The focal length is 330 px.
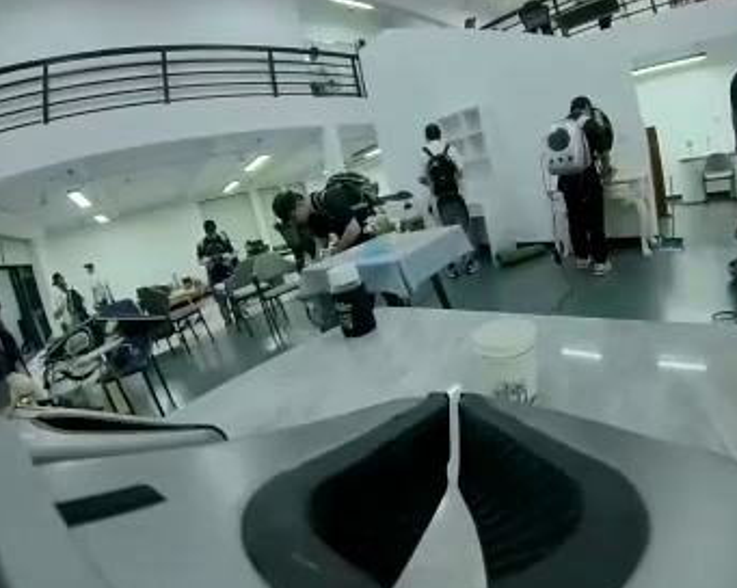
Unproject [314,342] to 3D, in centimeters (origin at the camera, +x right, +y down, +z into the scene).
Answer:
(-13.0, 11.7, 80.9)

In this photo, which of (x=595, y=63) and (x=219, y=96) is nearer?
(x=595, y=63)

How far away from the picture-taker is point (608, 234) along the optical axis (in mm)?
2743

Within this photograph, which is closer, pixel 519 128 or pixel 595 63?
pixel 595 63

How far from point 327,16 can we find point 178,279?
20.111 ft

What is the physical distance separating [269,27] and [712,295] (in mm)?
6408

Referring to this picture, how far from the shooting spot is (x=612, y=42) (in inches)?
82.23

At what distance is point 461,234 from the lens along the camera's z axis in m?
1.864

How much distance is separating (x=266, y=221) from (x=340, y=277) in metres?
6.788

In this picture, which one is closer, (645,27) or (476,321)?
(476,321)

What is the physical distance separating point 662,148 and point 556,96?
2613 millimetres

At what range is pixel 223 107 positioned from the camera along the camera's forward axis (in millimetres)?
3851

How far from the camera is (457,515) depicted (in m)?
0.276

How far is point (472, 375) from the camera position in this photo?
0.478m

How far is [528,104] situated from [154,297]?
4390mm

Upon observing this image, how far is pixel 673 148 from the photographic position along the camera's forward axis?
324.8cm

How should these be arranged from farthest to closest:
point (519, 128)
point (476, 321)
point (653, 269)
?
point (519, 128), point (653, 269), point (476, 321)

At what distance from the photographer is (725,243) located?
1.828 metres

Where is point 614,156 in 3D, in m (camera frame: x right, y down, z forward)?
(2.443, -1.349, 2.468)

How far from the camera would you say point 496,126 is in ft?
10.844

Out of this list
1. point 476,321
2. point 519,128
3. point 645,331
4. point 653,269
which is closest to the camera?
point 645,331

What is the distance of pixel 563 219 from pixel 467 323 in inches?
114.89

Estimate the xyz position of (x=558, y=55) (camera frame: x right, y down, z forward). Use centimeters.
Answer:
(193.7, -256.3, 250.3)
